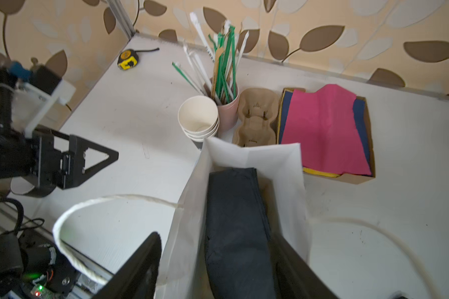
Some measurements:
1. What is the Euclidean distance from the gripper fingertips to the pink sheet at 320,126? Reply in plain English.
The distance from the fingertips to the pink sheet at 320,126 is 0.435 m.
